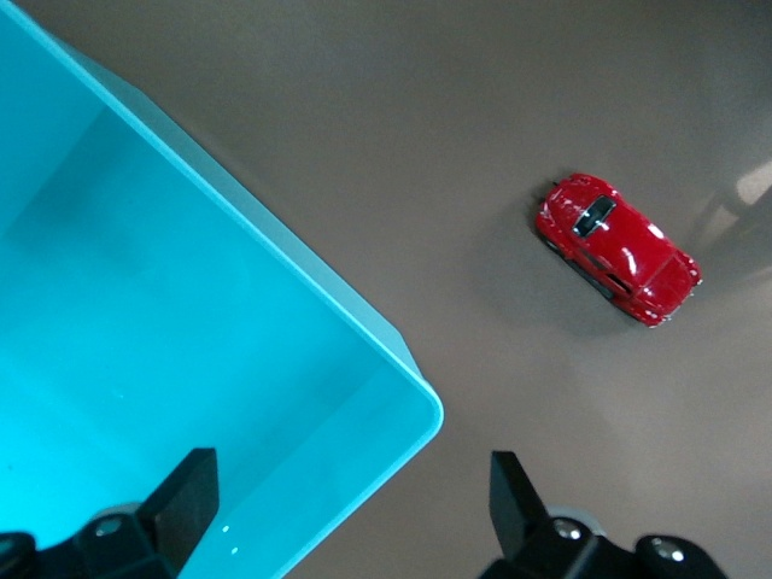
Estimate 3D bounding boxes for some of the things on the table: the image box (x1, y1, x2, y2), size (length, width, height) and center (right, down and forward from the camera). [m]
red toy car: [536, 174, 702, 327]; [0.099, 0.045, 0.034]; [0.133, -0.024, 0.273] m

